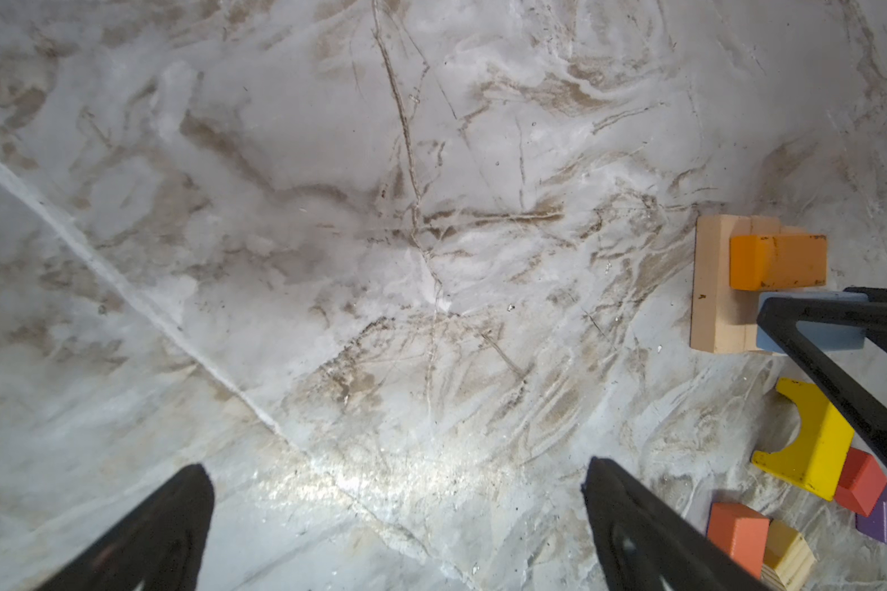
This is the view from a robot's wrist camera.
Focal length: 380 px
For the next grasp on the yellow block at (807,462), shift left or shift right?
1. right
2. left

1. right

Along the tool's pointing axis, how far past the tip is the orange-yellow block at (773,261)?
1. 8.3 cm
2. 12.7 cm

2. 12.7 cm

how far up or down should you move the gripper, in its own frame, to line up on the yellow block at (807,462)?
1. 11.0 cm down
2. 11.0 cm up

1. 11.0 cm down

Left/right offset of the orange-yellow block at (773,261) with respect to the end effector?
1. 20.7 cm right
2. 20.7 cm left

1. 20.7 cm right

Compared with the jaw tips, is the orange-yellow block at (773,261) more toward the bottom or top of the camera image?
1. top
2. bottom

1. top

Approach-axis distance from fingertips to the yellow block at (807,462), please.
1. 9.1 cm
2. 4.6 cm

1. 9.1 cm

